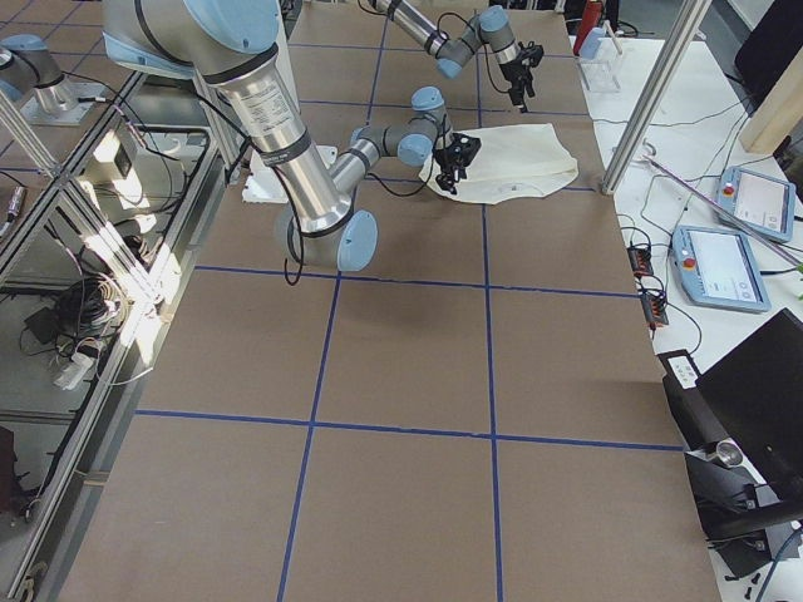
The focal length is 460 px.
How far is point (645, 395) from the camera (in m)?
1.058
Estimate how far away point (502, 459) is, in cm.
97.8
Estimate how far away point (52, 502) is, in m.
1.597
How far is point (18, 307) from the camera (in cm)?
205.5
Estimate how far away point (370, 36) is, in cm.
199.0
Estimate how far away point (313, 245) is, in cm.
85.7
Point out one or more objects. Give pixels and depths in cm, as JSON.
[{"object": "black monitor panel", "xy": [755, 385], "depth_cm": 86.1}, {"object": "pink metal rod", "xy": [724, 208], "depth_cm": 150.2}, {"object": "wooden board", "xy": [779, 114], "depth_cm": 159.1}, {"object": "black stand with metal cup", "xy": [747, 529], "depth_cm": 95.4}, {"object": "red bottle", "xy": [589, 19], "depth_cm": 197.8}, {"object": "aluminium frame post", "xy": [658, 92], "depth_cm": 114.0}]
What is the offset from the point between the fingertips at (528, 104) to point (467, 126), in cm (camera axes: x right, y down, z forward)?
-19.5, 4.3, 7.9
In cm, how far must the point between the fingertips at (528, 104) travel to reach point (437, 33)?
38.4
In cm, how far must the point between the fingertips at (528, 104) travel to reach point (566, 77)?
41.1
